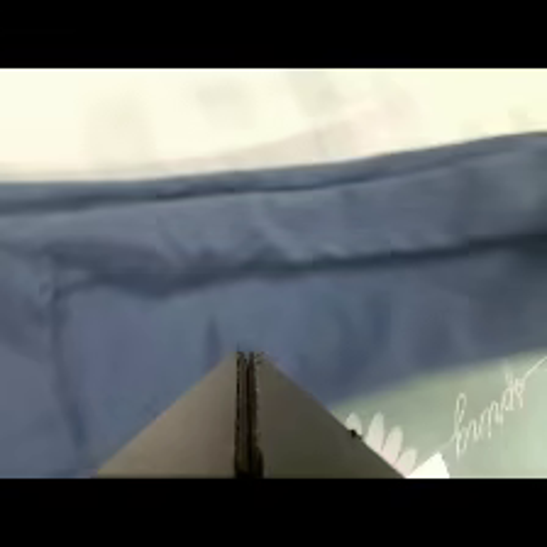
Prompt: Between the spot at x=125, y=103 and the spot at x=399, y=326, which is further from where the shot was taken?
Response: The spot at x=399, y=326.

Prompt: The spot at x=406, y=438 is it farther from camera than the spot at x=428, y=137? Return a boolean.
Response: False

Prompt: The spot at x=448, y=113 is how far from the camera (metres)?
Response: About 0.480 meters.

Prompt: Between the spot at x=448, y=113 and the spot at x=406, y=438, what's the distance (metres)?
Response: About 0.264 meters.

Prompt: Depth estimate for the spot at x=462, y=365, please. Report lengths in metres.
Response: About 0.437 meters.

